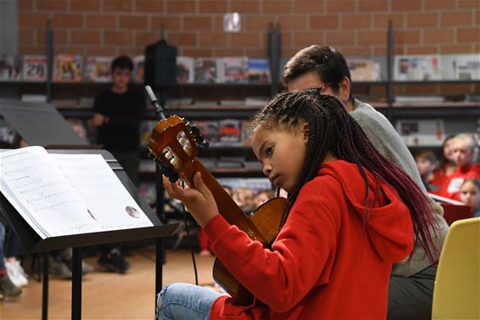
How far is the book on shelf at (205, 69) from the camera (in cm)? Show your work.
Edges: (207, 57), (207, 83)
Real size ≈ 23.8 cm
Size in the image = 83 − 57 = 26 px
Focal length ≈ 680 px
Depth = focal length × real size ÷ size in the image = 680 × 23.8 ÷ 26 = 622.5 cm
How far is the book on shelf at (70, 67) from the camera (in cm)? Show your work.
Edges: (53, 67), (83, 67)
Real size ≈ 26.9 cm
Size in the image = 83 − 53 = 30 px
Depth = focal length × real size ÷ size in the image = 680 × 26.9 ÷ 30 = 609.7 cm
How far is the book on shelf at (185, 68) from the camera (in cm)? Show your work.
Edges: (185, 56), (185, 83)
Real size ≈ 24.7 cm
Size in the image = 83 − 56 = 27 px
Depth = focal length × real size ÷ size in the image = 680 × 24.7 ÷ 27 = 622.1 cm
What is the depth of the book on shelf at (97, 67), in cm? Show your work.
Edges: (84, 69), (110, 69)
Real size ≈ 24.0 cm
Size in the image = 110 − 84 = 26 px
Depth = focal length × real size ÷ size in the image = 680 × 24.0 ÷ 26 = 627.7 cm
